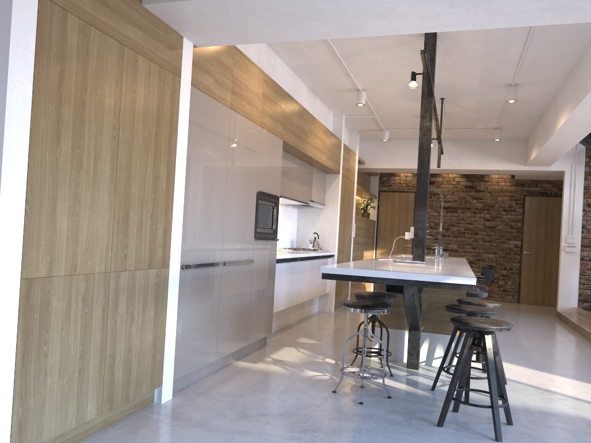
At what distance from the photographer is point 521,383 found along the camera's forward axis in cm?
405

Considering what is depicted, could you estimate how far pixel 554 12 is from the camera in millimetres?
2548

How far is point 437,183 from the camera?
10.5 meters

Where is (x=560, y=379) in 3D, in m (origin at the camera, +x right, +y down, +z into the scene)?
(2.21, 1.25, 4.27)

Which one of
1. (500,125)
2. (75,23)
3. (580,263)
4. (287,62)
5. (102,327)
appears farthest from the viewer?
(580,263)

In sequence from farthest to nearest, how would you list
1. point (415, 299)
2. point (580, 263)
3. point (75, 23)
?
point (580, 263), point (415, 299), point (75, 23)

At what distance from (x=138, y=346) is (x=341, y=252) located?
5115 mm

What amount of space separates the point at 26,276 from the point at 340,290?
19.7 feet

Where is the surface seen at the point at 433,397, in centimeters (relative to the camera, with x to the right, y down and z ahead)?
(96, 117, 356)

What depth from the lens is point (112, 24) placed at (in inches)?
99.0

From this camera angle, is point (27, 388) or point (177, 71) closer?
point (27, 388)

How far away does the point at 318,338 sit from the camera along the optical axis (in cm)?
538

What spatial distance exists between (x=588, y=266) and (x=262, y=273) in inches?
237

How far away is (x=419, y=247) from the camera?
14.2 feet

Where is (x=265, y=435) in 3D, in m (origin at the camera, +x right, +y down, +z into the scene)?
(-0.16, 1.10, 2.72)

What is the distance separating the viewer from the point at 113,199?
2.59m

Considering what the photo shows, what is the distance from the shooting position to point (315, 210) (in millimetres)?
7458

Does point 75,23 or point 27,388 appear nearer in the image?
point 27,388

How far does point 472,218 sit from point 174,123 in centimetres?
838

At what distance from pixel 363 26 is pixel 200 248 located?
1.74m

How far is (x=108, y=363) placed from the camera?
261cm

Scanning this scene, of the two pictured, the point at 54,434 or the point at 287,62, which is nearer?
the point at 54,434

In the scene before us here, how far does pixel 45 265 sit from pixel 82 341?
0.45 m
